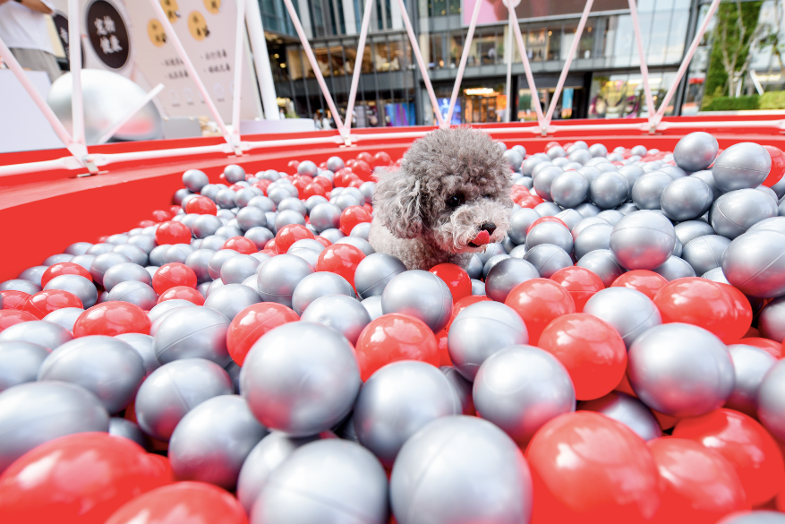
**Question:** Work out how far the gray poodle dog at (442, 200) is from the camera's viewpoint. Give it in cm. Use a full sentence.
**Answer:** Along the camera's viewing axis, the gray poodle dog at (442, 200) is 47.2cm out.

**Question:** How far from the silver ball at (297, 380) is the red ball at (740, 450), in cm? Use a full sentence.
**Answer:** A string stretched from the red ball at (740, 450) to the silver ball at (297, 380) would measure 29.5cm.

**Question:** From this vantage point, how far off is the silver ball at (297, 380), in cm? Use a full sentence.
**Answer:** From the lens, the silver ball at (297, 380) is about 28.2cm away.

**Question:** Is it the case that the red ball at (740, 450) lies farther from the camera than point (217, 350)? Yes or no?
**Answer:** no

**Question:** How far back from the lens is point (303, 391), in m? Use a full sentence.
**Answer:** In this image, the depth of point (303, 391) is roughly 0.281m.

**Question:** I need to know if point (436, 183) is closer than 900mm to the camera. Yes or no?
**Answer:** yes

